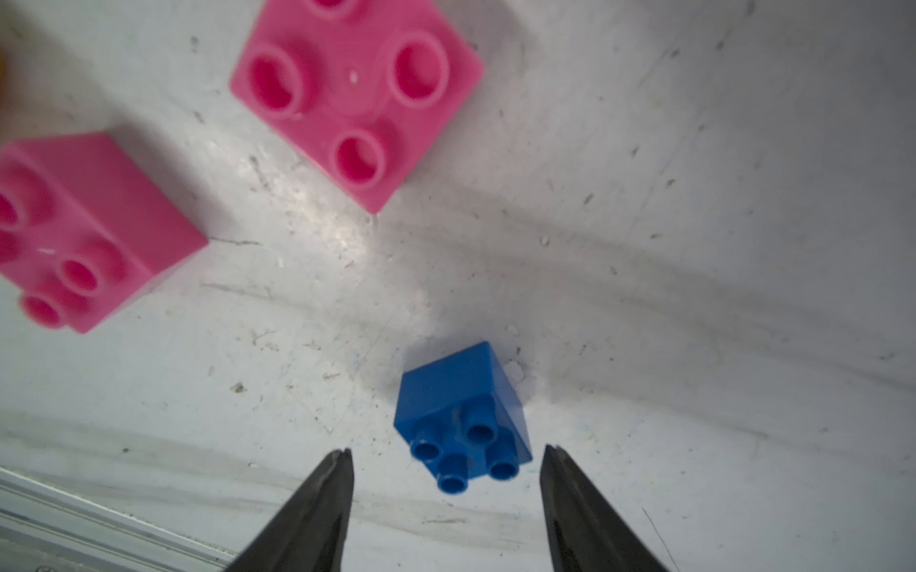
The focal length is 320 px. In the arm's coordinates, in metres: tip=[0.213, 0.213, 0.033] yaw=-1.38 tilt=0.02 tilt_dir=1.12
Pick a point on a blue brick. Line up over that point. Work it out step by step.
Blue brick: at (459, 415)
Going straight down, the gripper lands at: (446, 468)
Offset right in the picture ≈ 0.003 m
Offset up in the picture ≈ 0.021 m
Picture right, in the arm's axes = (cos(yaw), sin(yaw)) = (cos(-1.38), sin(-1.38)) = (0.190, -0.982)
Picture up, in the arm's axes = (-sin(yaw), cos(yaw)) = (0.982, 0.190)
Move = offset right × picture right + offset up × picture up = 0.003 × (0.190, -0.982) + 0.021 × (0.982, 0.190) = (0.021, 0.001) m
Goal = tip + move = (0.213, 0.213) + (0.021, 0.001) = (0.234, 0.214) m
Length of the move = √(0.021² + 0.001²) = 0.021 m
Lined up before moving (within 0.02 m)? 0.021 ≥ 0.02, so no
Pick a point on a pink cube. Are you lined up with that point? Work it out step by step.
Pink cube: at (93, 233)
Going straight down, the gripper lands at: (446, 468)
Offset right in the picture ≈ -0.075 m
Offset up in the picture ≈ 0.066 m
Picture right, in the arm's axes = (cos(yaw), sin(yaw)) = (cos(-1.38), sin(-1.38)) = (0.190, -0.982)
Picture up, in the arm's axes = (-sin(yaw), cos(yaw)) = (0.982, 0.190)
Move = offset right × picture right + offset up × picture up = -0.075 × (0.190, -0.982) + 0.066 × (0.982, 0.190) = (0.051, 0.086) m
Goal = tip + move = (0.213, 0.213) + (0.051, 0.086) = (0.264, 0.299) m
Length of the move = √(0.051² + 0.086²) = 0.100 m
Lined up (within 0.02 m)? 0.100 ≥ 0.02, so no
